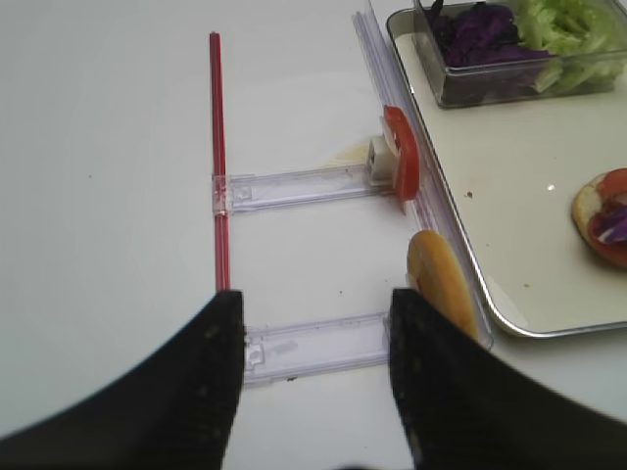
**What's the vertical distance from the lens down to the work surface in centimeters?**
33.0

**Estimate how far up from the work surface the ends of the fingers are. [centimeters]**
21.4

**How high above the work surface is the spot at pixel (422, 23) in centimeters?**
2.8

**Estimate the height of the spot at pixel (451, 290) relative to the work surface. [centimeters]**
9.5

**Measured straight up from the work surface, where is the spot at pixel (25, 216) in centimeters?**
0.0

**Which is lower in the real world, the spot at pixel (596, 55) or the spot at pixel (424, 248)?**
spot at pixel (596, 55)

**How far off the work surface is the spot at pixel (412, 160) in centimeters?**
5.5

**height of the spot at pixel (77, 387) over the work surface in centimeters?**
0.0

